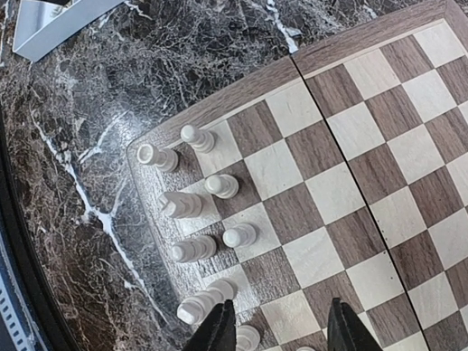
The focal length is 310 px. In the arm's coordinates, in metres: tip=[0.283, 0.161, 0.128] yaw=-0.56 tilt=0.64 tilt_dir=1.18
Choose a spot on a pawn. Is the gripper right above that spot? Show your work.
Pawn: pixel (200, 138)
Where the gripper would land: (301, 270)
Error right in the picture ≈ -0.062 m
Error up in the picture ≈ 0.082 m
Picture right, in the arm's axes = (cos(yaw), sin(yaw)) = (cos(-0.56), sin(-0.56)) = (0.847, -0.531)
Picture up, in the arm's axes = (-sin(yaw), cos(yaw)) = (0.531, 0.847)
Move = error right × picture right + error up × picture up = -0.062 × (0.847, -0.531) + 0.082 × (0.531, 0.847) = (-0.009, 0.102) m
New position = tip + move = (0.283, 0.161) + (-0.009, 0.102) = (0.274, 0.263) m
Length of the move = √((-0.009)² + 0.102²) = 0.102 m
Lined up (within 0.02 m)? 0.102 ≥ 0.02, so no
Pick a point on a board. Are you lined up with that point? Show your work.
Board: pixel (396, 195)
Where the gripper would land: (301, 270)
Error right in the picture ≈ 0.060 m
Error up in the picture ≈ 0.044 m
Picture right, in the arm's axes = (cos(yaw), sin(yaw)) = (cos(-0.56), sin(-0.56)) = (0.847, -0.531)
Picture up, in the arm's axes = (-sin(yaw), cos(yaw)) = (0.531, 0.847)
Move = error right × picture right + error up × picture up = 0.060 × (0.847, -0.531) + 0.044 × (0.531, 0.847) = (0.074, 0.005) m
New position = tip + move = (0.283, 0.161) + (0.074, 0.005) = (0.357, 0.166) m
Length of the move = √(0.074² + 0.005²) = 0.074 m
Lined up (within 0.02 m)? 0.074 ≥ 0.02, so no
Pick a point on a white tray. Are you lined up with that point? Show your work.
White tray: pixel (41, 30)
Where the gripper would land: (301, 270)
Error right in the picture ≈ -0.279 m
Error up in the picture ≈ 0.221 m
Picture right, in the arm's axes = (cos(yaw), sin(yaw)) = (cos(-0.56), sin(-0.56)) = (0.847, -0.531)
Picture up, in the arm's axes = (-sin(yaw), cos(yaw)) = (0.531, 0.847)
Move = error right × picture right + error up × picture up = -0.279 × (0.847, -0.531) + 0.221 × (0.531, 0.847) = (-0.119, 0.335) m
New position = tip + move = (0.283, 0.161) + (-0.119, 0.335) = (0.164, 0.496) m
Length of the move = √((-0.119)² + 0.335²) = 0.356 m
Lined up (within 0.02 m)? 0.356 ≥ 0.02, so no
